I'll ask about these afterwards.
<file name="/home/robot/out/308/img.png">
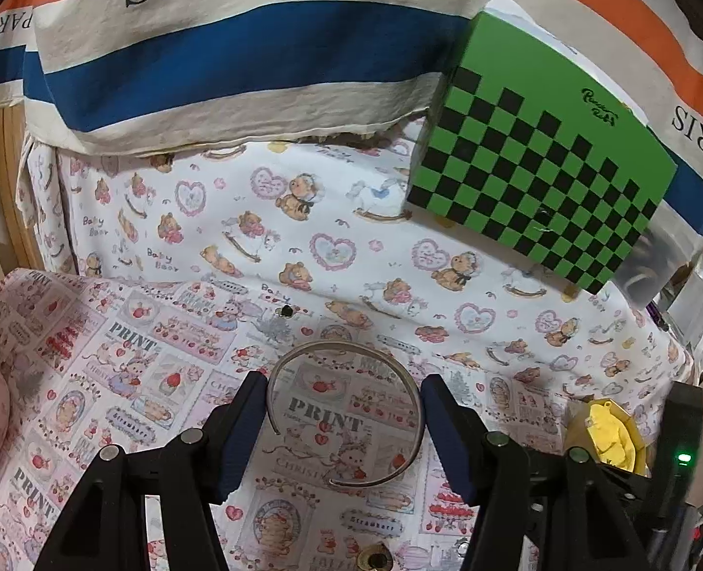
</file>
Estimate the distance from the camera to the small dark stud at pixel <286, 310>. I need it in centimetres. 27.5 centimeters
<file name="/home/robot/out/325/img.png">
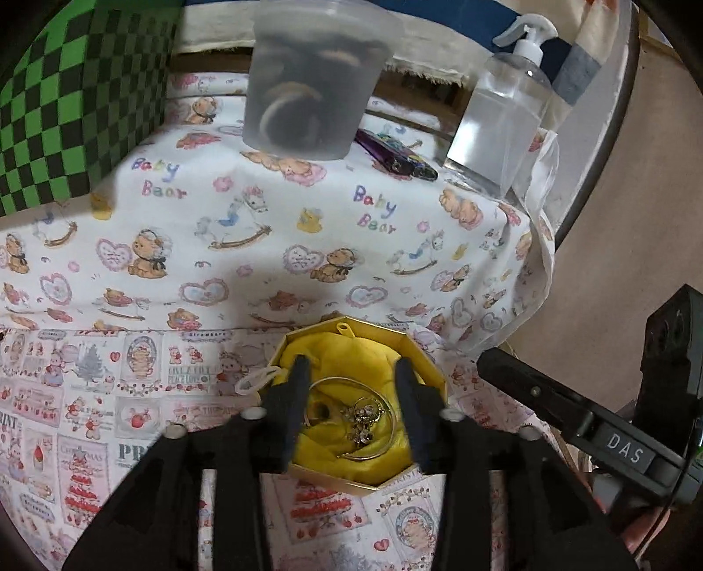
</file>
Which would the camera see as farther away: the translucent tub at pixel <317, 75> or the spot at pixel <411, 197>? the spot at pixel <411, 197>
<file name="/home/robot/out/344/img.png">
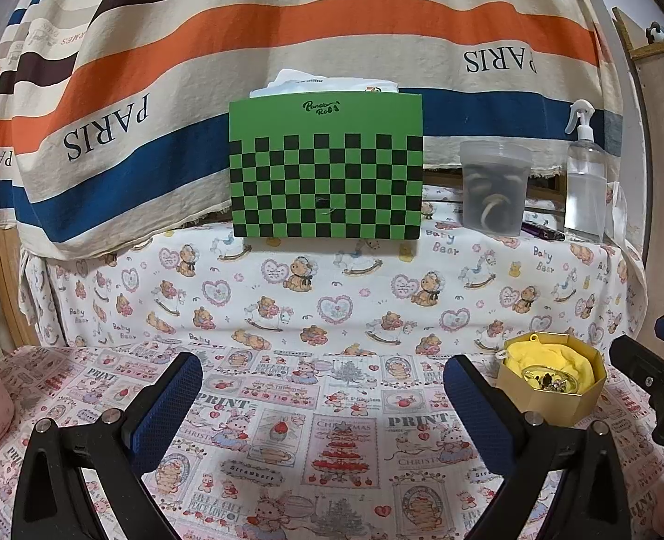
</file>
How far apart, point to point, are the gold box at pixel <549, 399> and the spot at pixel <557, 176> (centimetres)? 39.9 centimeters
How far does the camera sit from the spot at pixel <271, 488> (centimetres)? 14.8 centimeters
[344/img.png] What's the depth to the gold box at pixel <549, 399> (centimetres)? 17.0 centimeters
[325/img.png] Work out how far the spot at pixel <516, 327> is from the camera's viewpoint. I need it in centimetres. 30.5 centimeters
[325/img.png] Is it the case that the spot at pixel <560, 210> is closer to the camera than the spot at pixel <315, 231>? no
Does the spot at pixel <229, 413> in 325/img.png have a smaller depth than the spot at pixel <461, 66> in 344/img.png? yes
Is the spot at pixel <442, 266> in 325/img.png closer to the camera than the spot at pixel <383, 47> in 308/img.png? no
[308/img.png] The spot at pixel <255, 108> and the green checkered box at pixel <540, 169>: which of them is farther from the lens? the spot at pixel <255, 108>
